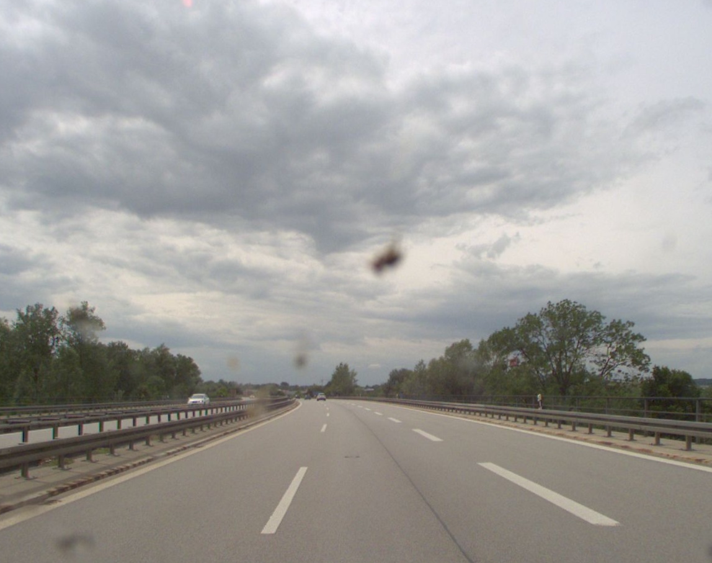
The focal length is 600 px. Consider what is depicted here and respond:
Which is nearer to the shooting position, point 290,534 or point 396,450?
point 290,534

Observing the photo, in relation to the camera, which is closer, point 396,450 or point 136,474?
point 136,474

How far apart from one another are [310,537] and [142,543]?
171cm

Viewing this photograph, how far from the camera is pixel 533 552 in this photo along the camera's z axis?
5.29 metres

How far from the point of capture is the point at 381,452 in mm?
14498

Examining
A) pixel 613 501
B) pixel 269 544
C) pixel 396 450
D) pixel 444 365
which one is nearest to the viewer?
pixel 269 544

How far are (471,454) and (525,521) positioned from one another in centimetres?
718

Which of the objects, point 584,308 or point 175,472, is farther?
point 584,308

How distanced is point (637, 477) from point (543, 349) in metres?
67.4

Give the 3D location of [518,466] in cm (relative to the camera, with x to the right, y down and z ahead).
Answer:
(308, 347, 1105)

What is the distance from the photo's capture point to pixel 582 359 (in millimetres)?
56251

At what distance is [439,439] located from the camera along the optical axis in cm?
1785

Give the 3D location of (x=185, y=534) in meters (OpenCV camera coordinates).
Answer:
(-1.86, 2.70, 6.17)

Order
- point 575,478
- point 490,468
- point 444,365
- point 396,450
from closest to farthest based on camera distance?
point 575,478 < point 490,468 < point 396,450 < point 444,365

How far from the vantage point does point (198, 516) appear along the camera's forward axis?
23.2 ft

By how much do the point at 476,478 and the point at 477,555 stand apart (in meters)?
4.72

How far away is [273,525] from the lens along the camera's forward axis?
6526 millimetres

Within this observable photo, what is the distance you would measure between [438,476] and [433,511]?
3.02 m

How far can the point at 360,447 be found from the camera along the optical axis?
16074mm

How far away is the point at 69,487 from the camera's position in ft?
31.8

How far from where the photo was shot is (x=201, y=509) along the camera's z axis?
295 inches

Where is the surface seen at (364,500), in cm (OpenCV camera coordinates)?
(12, 300, 800)

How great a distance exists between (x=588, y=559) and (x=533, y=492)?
3.47 m
